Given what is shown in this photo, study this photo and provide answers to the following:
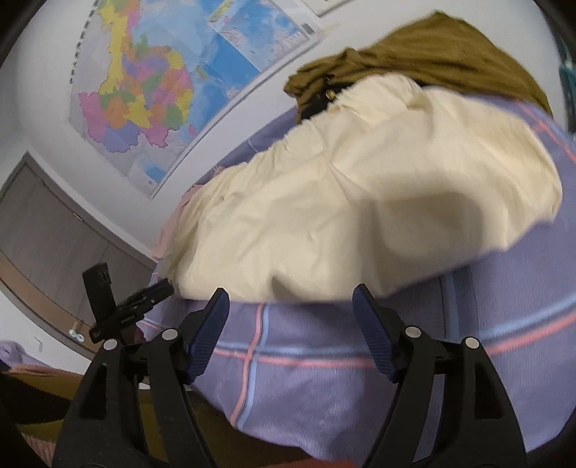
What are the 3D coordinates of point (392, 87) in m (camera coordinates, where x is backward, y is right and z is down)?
(-0.203, 0.124, -0.175)

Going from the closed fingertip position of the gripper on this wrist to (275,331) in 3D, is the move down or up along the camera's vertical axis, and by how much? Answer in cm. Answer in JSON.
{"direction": "down", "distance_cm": 5.7}

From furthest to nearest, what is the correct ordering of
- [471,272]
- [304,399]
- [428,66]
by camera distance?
[428,66]
[304,399]
[471,272]

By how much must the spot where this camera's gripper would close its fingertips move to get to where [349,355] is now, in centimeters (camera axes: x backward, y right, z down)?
(-1.1, 4.3, 5.3)

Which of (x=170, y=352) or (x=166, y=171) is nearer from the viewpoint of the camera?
(x=170, y=352)

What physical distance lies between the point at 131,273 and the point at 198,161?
110.7cm

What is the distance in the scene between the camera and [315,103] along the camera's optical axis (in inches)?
11.83

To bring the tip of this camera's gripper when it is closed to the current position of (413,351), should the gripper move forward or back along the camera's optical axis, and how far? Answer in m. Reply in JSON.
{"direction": "back", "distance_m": 0.069}

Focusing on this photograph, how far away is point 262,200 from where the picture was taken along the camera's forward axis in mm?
235

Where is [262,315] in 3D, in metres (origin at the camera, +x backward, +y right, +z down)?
(-0.217, -0.027, 0.086)

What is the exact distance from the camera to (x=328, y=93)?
287 millimetres

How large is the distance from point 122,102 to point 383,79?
710 millimetres

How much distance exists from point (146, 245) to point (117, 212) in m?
0.357

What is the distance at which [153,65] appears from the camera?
35.9 cm

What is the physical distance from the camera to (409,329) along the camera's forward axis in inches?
2.82

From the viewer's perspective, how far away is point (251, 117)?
18.86 inches

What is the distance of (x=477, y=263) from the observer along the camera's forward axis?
107 mm

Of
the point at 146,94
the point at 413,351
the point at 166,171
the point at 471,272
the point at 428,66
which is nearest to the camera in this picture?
the point at 413,351

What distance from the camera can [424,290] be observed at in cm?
12.8

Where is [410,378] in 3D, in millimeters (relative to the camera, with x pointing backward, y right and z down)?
(-50, 37, 45)

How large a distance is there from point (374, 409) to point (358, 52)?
1.430 feet

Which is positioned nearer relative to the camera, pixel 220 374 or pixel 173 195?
pixel 220 374

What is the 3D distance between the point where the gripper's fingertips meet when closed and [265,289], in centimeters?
6.8

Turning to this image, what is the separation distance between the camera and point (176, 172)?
68.2cm

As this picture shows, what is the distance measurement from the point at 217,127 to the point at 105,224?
4.131 ft

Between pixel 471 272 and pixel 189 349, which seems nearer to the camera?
pixel 189 349

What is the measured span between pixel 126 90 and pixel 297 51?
0.506 m
